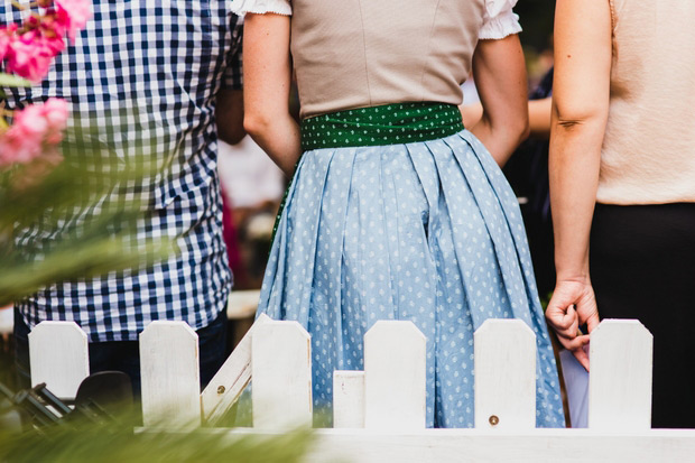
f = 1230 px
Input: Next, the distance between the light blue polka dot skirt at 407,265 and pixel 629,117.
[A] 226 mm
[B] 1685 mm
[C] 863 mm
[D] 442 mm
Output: [D]
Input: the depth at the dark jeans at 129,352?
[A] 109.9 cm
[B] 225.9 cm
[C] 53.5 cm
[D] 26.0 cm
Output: [B]
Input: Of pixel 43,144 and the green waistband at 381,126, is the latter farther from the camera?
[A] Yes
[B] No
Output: [A]
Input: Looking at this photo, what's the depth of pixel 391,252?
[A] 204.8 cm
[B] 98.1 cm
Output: [A]
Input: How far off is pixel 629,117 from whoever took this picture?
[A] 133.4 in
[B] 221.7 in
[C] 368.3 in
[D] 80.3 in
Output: [D]
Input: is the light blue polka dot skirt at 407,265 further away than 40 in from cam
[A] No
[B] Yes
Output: [B]
